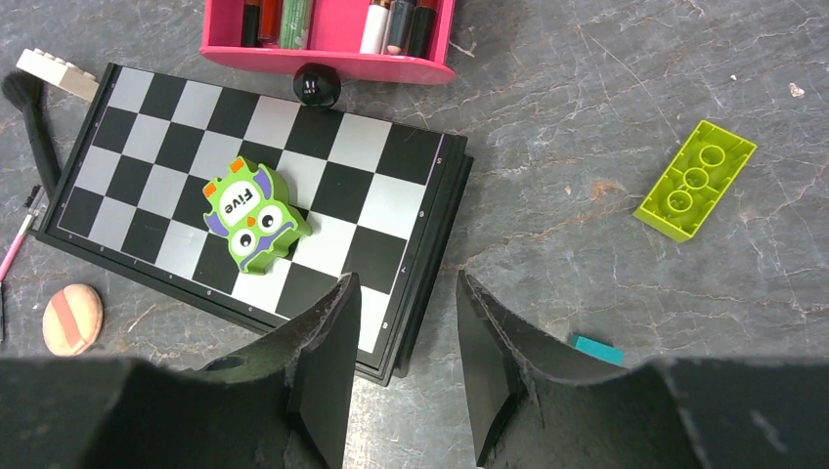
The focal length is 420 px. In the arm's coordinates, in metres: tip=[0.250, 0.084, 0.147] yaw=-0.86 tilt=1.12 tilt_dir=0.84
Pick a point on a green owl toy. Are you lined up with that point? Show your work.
Green owl toy: at (249, 215)
Going straight down, the gripper lands at: (463, 304)
Error right in the picture: about -0.127 m
Error up in the picture: about 0.054 m
Picture right, in the arm's axes = (cos(yaw), sin(yaw)) = (cos(-0.86), sin(-0.86)) = (0.652, -0.758)
Picture up, in the arm's axes = (-sin(yaw), cos(yaw)) = (0.758, 0.652)
Move = error right * picture right + error up * picture up = -0.127 * (0.652, -0.758) + 0.054 * (0.758, 0.652) = (-0.042, 0.131) m
New position = tip + move = (0.250, 0.084) + (-0.042, 0.131) = (0.208, 0.215) m
Length of the move = sqrt((-0.042)^2 + 0.131^2) = 0.138 m
Lined up (within 0.02 m)? 0.138 >= 0.02, so no
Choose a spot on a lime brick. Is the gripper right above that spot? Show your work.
Lime brick: at (695, 179)
Going straight down, the gripper lands at: (463, 304)
Error right in the picture: about 0.141 m
Error up in the picture: about 0.070 m
Picture right, in the arm's axes = (cos(yaw), sin(yaw)) = (cos(-0.86), sin(-0.86)) = (0.652, -0.758)
Picture up, in the arm's axes = (-sin(yaw), cos(yaw)) = (0.758, 0.652)
Move = error right * picture right + error up * picture up = 0.141 * (0.652, -0.758) + 0.070 * (0.758, 0.652) = (0.145, -0.061) m
New position = tip + move = (0.250, 0.084) + (0.145, -0.061) = (0.395, 0.023) m
Length of the move = sqrt(0.145^2 + (-0.061)^2) = 0.157 m
Lined up (within 0.02 m)? 0.157 >= 0.02, so no
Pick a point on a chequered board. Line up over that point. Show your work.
Chequered board: at (371, 195)
Going straight down, the gripper lands at: (463, 304)
Error right in the picture: about -0.051 m
Error up in the picture: about 0.066 m
Picture right, in the arm's axes = (cos(yaw), sin(yaw)) = (cos(-0.86), sin(-0.86)) = (0.652, -0.758)
Picture up, in the arm's axes = (-sin(yaw), cos(yaw)) = (0.758, 0.652)
Move = error right * picture right + error up * picture up = -0.051 * (0.652, -0.758) + 0.066 * (0.758, 0.652) = (0.017, 0.082) m
New position = tip + move = (0.250, 0.084) + (0.017, 0.082) = (0.267, 0.166) m
Length of the move = sqrt(0.017^2 + 0.082^2) = 0.084 m
Lined up to begin with (within 0.02 m)? 0.084 >= 0.02, so no
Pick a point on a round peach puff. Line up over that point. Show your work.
Round peach puff: at (71, 318)
Going straight down, the gripper lands at: (463, 304)
Error right in the picture: about -0.323 m
Error up in the picture: about -0.009 m
Picture right, in the arm's axes = (cos(yaw), sin(yaw)) = (cos(-0.86), sin(-0.86)) = (0.652, -0.758)
Picture up, in the arm's axes = (-sin(yaw), cos(yaw)) = (0.758, 0.652)
Move = error right * picture right + error up * picture up = -0.323 * (0.652, -0.758) + (-0.009) * (0.758, 0.652) = (-0.217, 0.239) m
New position = tip + move = (0.250, 0.084) + (-0.217, 0.239) = (0.033, 0.323) m
Length of the move = sqrt((-0.217)^2 + 0.239^2) = 0.323 m
Lined up to begin with (within 0.02 m)? 0.323 >= 0.02, so no
